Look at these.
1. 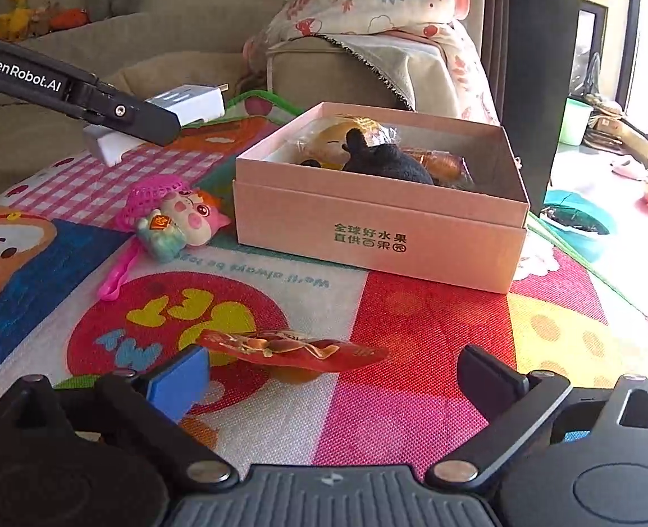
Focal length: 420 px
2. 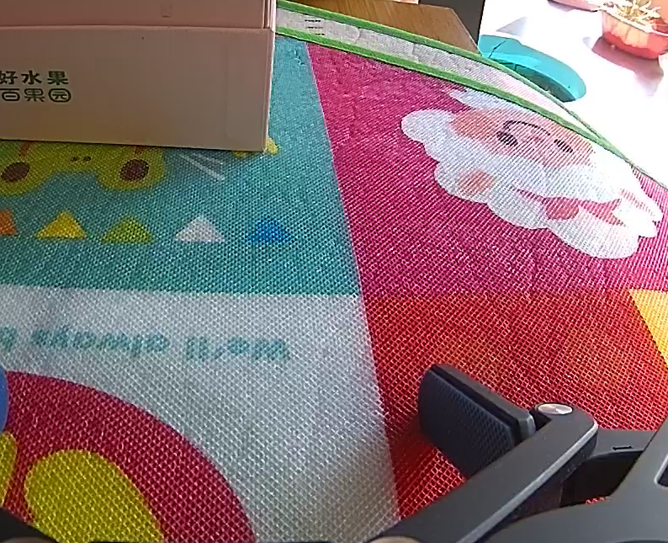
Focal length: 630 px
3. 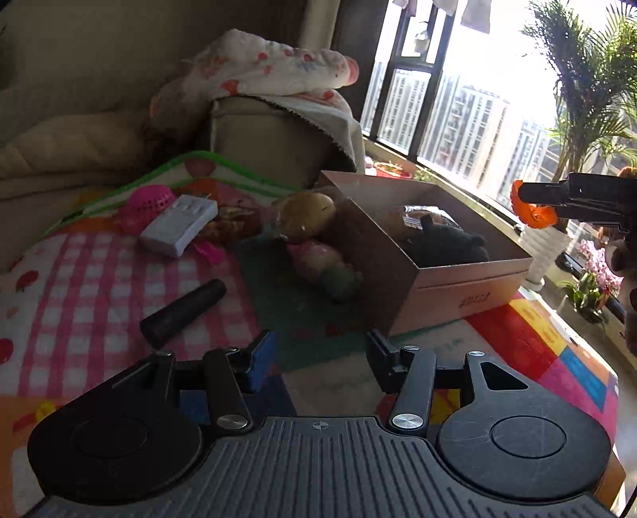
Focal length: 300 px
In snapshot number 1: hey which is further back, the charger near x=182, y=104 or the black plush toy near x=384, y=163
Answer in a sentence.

Comparing the black plush toy near x=384, y=163 and the charger near x=182, y=104, the more distant object is the black plush toy.

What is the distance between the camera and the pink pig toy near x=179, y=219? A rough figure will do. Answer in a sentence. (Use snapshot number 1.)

From where the picture was taken, the pink pig toy near x=179, y=219 is about 286 mm away.

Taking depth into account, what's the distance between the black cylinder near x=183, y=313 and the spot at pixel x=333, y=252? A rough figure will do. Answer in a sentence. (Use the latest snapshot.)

The straight-line distance between the black cylinder near x=183, y=313 and the spot at pixel x=333, y=252 is 133 mm.

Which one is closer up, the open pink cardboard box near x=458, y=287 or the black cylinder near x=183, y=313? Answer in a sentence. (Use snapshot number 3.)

The open pink cardboard box near x=458, y=287 and the black cylinder near x=183, y=313 differ in depth, and the closer of them is the black cylinder.

